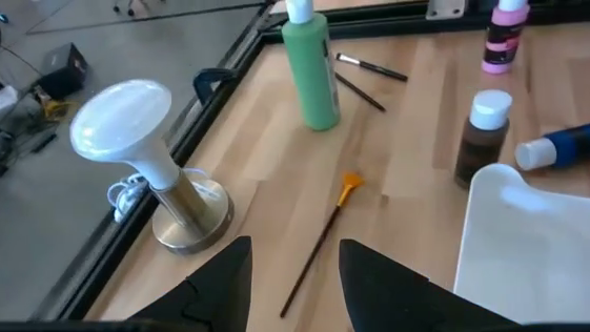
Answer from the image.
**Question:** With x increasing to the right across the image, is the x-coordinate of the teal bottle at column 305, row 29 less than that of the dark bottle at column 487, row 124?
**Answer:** yes

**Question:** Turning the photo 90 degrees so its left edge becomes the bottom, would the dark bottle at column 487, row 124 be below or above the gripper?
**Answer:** above

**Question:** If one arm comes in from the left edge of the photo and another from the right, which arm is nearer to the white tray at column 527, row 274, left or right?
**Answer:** right

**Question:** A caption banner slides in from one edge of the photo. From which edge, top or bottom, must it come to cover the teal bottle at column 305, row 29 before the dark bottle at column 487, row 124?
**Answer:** top

